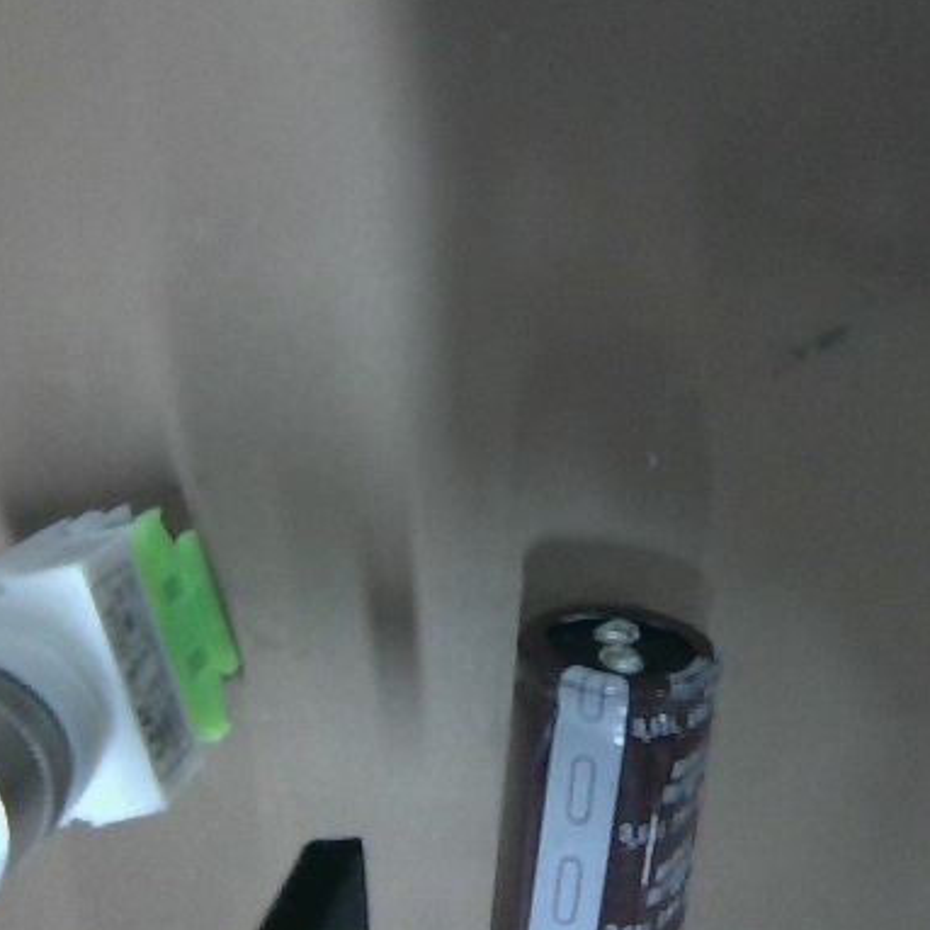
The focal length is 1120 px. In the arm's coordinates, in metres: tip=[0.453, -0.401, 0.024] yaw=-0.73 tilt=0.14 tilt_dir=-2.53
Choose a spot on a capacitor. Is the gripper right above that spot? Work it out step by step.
Capacitor: pixel (615, 683)
Spot straight below the gripper: (700, 855)
Offset right in the image ≈ -0.011 m
Offset up in the image ≈ 0.029 m
Image right, in the arm's axes = (cos(yaw), sin(yaw)) = (cos(-0.73), sin(-0.73)) = (0.745, -0.667)
Image up, in the arm's axes = (-sin(yaw), cos(yaw)) = (0.667, 0.745)
Move = offset right * image right + offset up * image up = -0.011 * (0.745, -0.667) + 0.029 * (0.667, 0.745) = (0.011, 0.029) m
Target = tip + move = (0.453, -0.401) + (0.011, 0.029) = (0.464, -0.372) m
Length of the move = sqrt(0.011^2 + 0.029^2) = 0.031 m
Lined up (within 0.02 m)? 0.031 >= 0.02, so no
